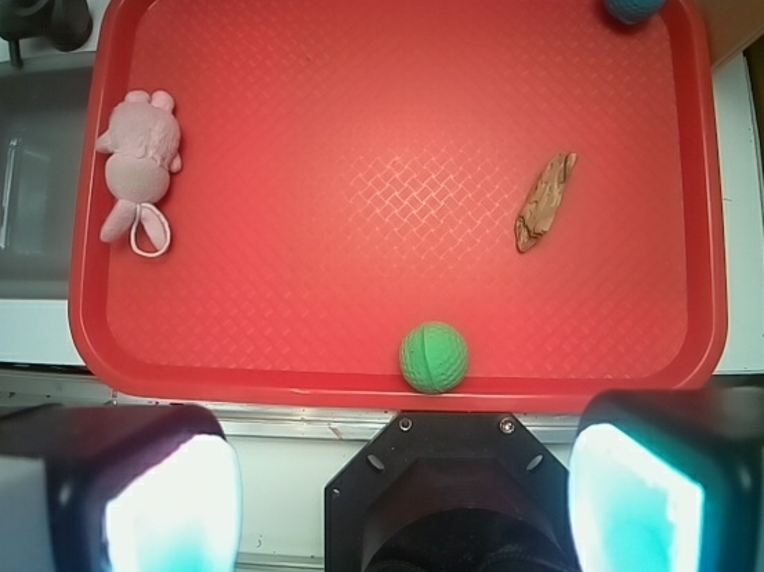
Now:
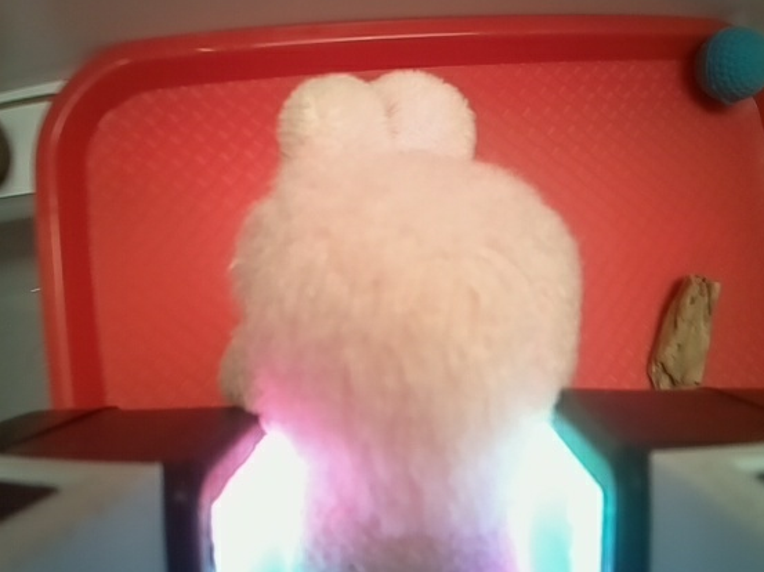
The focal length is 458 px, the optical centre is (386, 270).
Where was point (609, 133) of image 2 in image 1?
[517, 41]
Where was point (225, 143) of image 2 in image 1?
[226, 24]
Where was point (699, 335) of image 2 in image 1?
[552, 193]
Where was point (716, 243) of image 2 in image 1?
[602, 139]
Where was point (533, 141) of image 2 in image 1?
[450, 41]
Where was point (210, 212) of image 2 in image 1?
[207, 68]
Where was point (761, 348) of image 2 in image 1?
[635, 234]
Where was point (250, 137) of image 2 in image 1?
[243, 22]
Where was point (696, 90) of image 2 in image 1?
[607, 15]
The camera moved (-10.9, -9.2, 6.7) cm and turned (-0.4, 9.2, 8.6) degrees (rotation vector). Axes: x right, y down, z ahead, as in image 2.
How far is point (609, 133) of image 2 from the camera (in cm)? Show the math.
Match in image 1: (517, 41)
Lens distortion: small
Without the rotation = (517, 41) rotated by (0.4, -9.2, -8.6) degrees = (406, 32)
Disparity in x = 406 - 609 = -203 px
Pixels from centre = 406 - 386 = 20 px
Depth = (focal length * move right - pixels from centre * move ahead) / disparity = (458 * (-10.9) - 20 * 6.7) / (-203) = (-4992.2 - 134) / (-203) = -5126.2 / (-203) = 25.3 cm
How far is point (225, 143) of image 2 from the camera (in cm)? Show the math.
Match in image 1: (226, 24)
Lens distortion: too large to triangulate
Estimated depth ~ 22.7 cm
